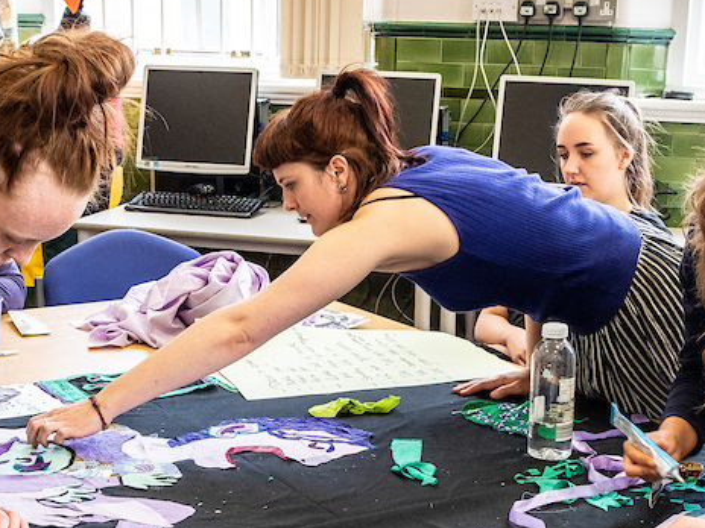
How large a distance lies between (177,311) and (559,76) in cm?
233

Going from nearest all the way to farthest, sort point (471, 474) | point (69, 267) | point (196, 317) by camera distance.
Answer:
point (471, 474) → point (196, 317) → point (69, 267)

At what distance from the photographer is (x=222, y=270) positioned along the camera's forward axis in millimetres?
2701

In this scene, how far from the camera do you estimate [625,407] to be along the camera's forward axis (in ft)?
7.21

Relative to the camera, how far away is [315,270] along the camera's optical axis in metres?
1.86

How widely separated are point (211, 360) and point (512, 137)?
8.61ft

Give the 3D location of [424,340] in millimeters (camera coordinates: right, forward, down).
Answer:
(158, 2671, 171)

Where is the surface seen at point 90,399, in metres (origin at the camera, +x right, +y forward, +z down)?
(-0.43, 2.00, 0.23)

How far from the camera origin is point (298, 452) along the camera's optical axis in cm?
190

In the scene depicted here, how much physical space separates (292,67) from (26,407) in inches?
118

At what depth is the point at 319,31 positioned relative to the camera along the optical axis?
484 centimetres

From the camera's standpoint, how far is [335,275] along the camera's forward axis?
187 centimetres

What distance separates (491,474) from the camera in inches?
71.7

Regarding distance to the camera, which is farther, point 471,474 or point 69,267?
point 69,267

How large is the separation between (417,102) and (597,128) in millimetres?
1588

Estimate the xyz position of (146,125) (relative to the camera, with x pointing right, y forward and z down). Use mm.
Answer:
(-809, 4835, -538)

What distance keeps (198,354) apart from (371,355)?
681 millimetres

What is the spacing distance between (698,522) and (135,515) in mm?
741

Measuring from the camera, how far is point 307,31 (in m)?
4.86

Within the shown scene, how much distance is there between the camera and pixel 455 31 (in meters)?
4.72

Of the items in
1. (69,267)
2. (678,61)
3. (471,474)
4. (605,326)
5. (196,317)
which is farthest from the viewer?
(678,61)

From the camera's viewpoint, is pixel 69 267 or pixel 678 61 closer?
pixel 69 267

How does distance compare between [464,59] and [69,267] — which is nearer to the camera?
[69,267]
